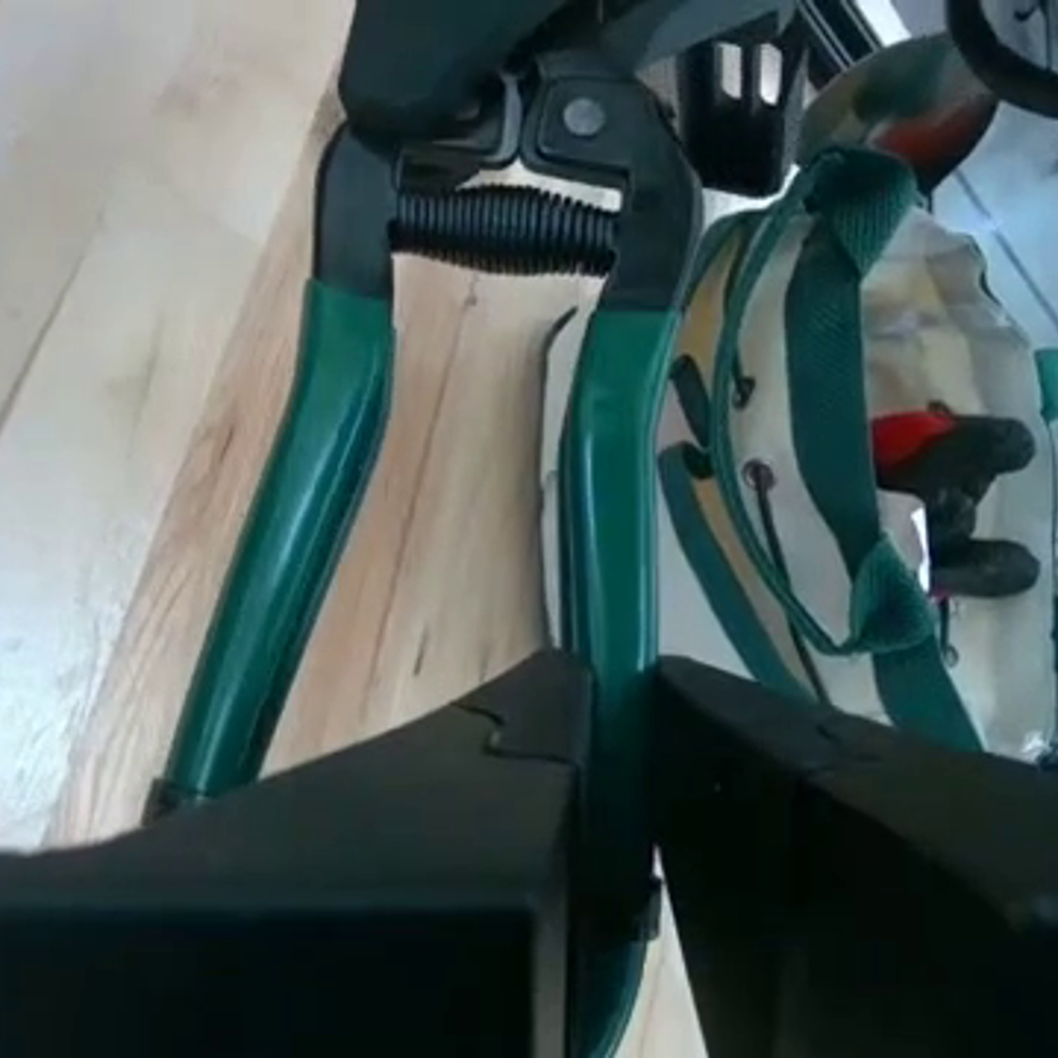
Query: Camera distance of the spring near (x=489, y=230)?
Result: That's 10.2 cm.
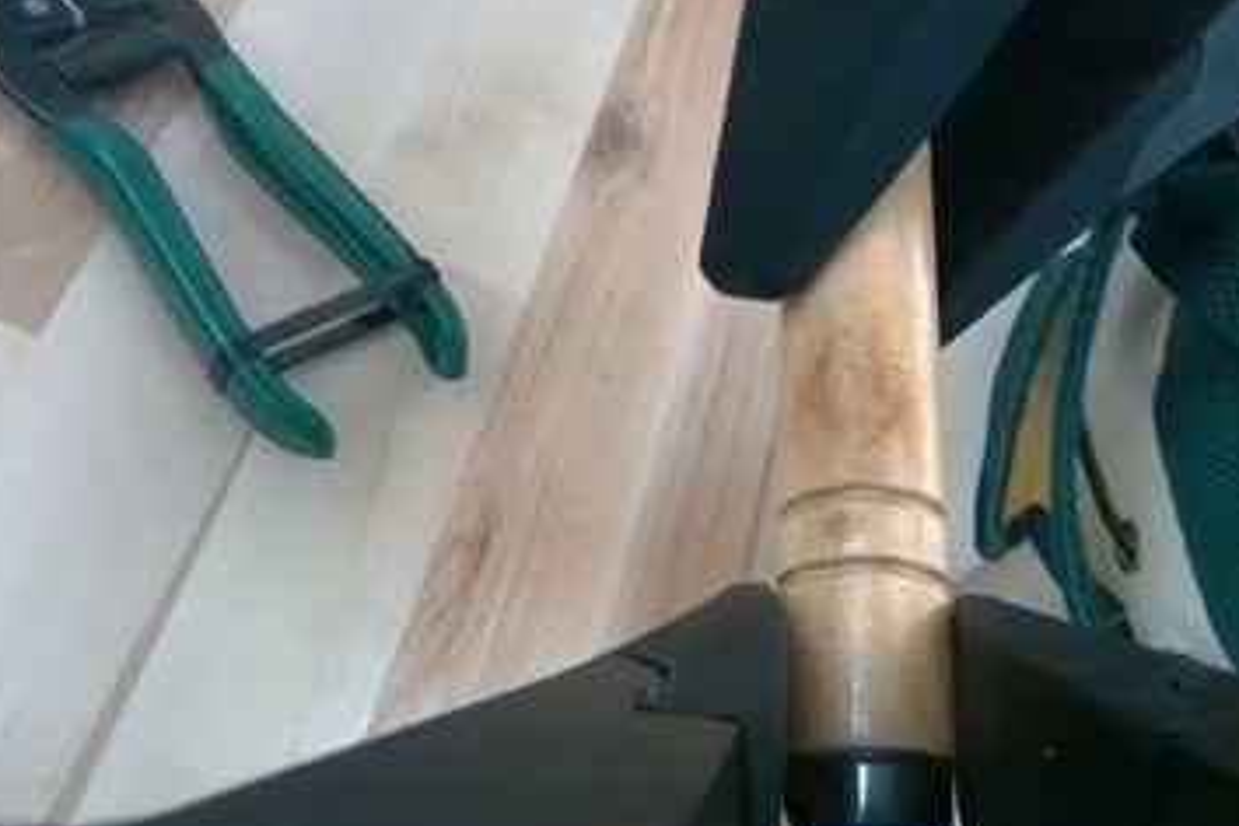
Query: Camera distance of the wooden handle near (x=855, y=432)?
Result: That's 10.5 cm.
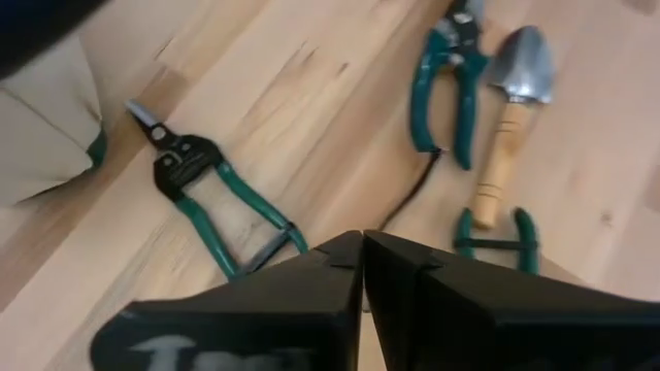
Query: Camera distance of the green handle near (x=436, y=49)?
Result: That's 23.9 cm.
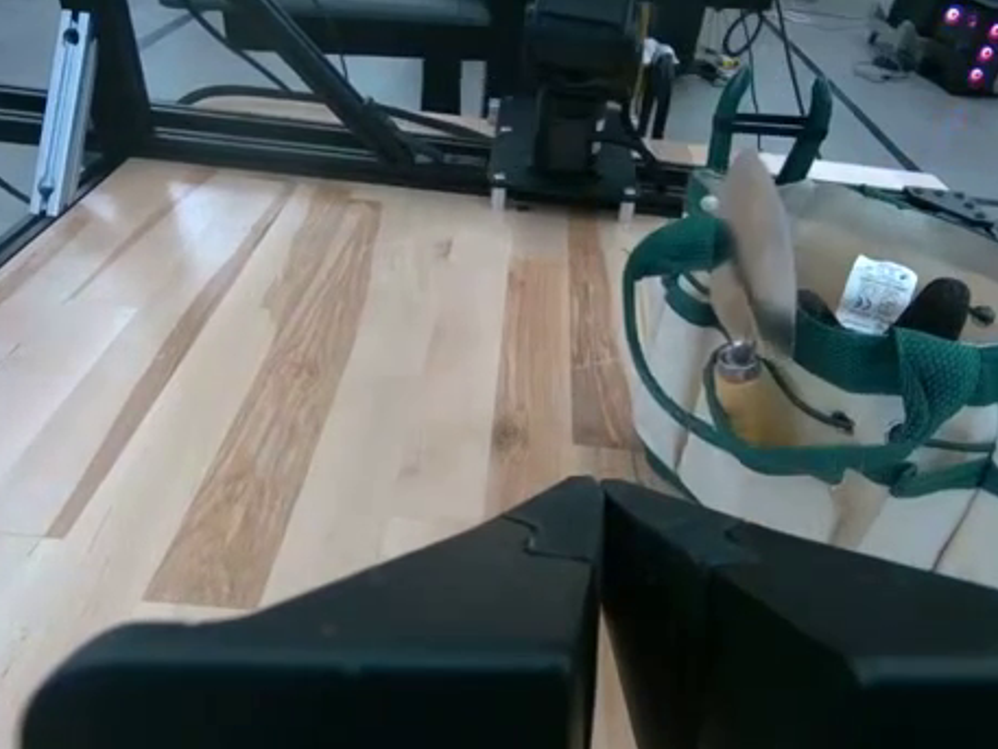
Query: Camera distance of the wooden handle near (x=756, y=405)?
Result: That's 24.8 cm.
